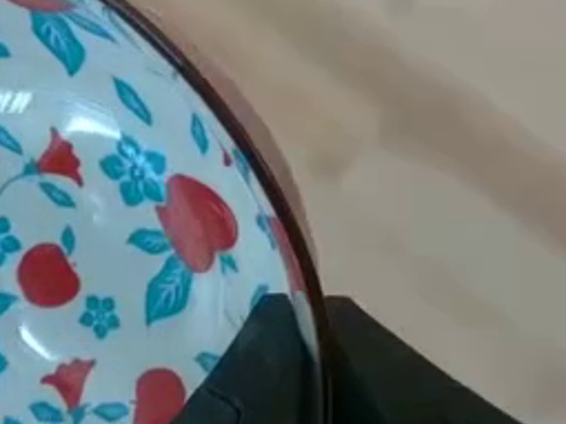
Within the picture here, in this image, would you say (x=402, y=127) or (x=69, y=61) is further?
(x=402, y=127)

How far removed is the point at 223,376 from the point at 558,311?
340 millimetres

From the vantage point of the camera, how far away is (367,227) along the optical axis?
40.7 cm

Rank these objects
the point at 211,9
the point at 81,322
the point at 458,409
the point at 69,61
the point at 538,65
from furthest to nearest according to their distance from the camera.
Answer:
the point at 211,9, the point at 538,65, the point at 81,322, the point at 69,61, the point at 458,409

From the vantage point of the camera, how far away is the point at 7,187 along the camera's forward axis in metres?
0.146

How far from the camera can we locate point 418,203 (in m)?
0.393

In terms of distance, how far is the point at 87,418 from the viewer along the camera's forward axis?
147mm

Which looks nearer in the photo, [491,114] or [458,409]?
[458,409]

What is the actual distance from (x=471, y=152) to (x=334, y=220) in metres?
0.085

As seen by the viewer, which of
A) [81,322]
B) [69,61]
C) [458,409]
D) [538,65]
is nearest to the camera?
[458,409]

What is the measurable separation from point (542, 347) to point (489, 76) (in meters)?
0.145

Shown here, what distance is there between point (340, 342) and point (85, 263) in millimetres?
76

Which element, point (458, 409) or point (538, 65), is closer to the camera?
point (458, 409)

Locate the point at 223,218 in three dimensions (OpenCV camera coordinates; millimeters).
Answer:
(-11, 1, 131)

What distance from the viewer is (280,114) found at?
0.408 meters

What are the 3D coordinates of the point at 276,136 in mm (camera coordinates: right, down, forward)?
(-5, -43, 412)

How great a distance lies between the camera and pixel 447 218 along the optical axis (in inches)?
15.36

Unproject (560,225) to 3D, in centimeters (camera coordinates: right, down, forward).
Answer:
(13.8, 0.7, 37.0)

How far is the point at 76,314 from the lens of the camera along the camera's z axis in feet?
0.493

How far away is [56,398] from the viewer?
0.490ft

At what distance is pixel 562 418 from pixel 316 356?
13.79 inches

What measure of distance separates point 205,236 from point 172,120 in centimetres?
2.3

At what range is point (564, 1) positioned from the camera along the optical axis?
0.342 meters
